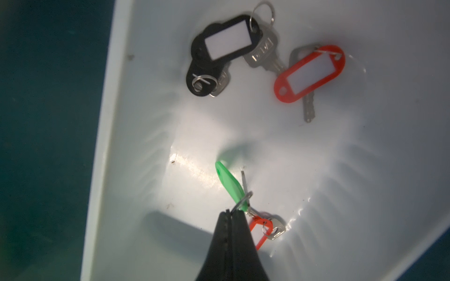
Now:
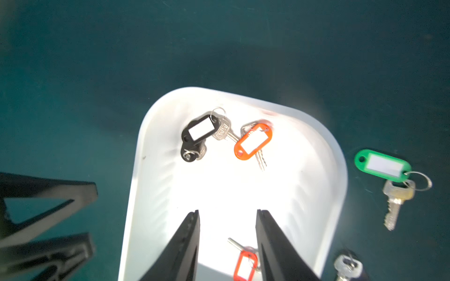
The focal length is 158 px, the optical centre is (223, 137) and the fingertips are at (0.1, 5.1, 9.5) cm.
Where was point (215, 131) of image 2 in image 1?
[251, 49]
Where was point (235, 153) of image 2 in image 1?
[274, 90]
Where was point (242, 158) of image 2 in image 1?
[285, 100]
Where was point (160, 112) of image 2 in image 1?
out of view
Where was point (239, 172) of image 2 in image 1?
[271, 122]
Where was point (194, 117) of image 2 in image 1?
[218, 18]
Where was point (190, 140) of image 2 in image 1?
[205, 58]
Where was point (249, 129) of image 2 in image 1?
[307, 55]
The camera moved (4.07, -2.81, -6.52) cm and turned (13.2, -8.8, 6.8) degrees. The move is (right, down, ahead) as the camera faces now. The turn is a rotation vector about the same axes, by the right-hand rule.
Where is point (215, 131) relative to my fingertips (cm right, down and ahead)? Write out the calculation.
Match in image 1: (251, 49)
Lens distortion: small
Corrected for the turn = (251, 49) rotated by (-13.2, 8.8, -6.8) degrees = (265, 86)
Shift in x = 265 - 215 = 50 px
Pixels from centre = 265 - 223 = 42 px
Depth = (focal length * move right - pixels from centre * move ahead) / shift = (158 * 4.07 - 42 * (-6.52)) / 50 = (643.06 - (-273.84)) / 50 = 916.9 / 50 = 18.3 cm
Right of the camera = (x - centre x) * depth / focal length = (215 - 223) * 18.3 / 158 = -0.9 cm
Down from the camera = (y - centre y) * depth / focal length = (131 - 137) * 18.3 / 158 = -0.7 cm
From the fingertips = (right, down, depth) - fingertips = (-0.9, -0.7, 18.3) - (0.1, 5.1, 9.5) = (-1.0, -5.8, 8.8) cm
If I closed now, would that point be between the fingertips? no
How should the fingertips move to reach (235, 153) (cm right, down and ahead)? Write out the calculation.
Match in image 1: (274, 90)
Lens distortion: small
Corrected for the turn = (274, 90) rotated by (-13.2, 8.8, -6.8) degrees = (295, 119)
Shift in x = 295 - 235 = 60 px
Pixels from centre = 295 - 223 = 72 px
Depth = (focal length * move right - pixels from centre * move ahead) / shift = (158 * 4.07 - 72 * (-6.52)) / 60 = (643.06 - (-469.44)) / 60 = 1112.5 / 60 = 18.5 cm
Right of the camera: about 1.3 cm
Down from the camera: about 1.7 cm
From the fingertips = (right, down, depth) - fingertips = (1.3, 1.7, 18.5) - (0.1, 5.1, 9.5) = (1.2, -3.4, 9.0) cm
If I closed now, would that point be between the fingertips? no
